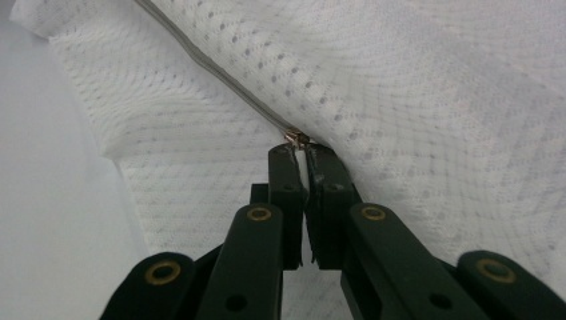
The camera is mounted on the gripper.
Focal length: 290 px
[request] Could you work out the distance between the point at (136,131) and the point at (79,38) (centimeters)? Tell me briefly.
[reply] 9cm
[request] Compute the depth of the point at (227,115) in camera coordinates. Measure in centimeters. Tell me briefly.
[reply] 13cm.
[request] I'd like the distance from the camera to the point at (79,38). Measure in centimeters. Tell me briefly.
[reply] I'd say 18cm.
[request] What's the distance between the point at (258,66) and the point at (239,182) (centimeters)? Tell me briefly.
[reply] Just about 5cm.
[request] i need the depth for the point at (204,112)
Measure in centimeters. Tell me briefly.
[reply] Approximately 13cm.
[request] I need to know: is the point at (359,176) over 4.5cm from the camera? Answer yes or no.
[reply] yes
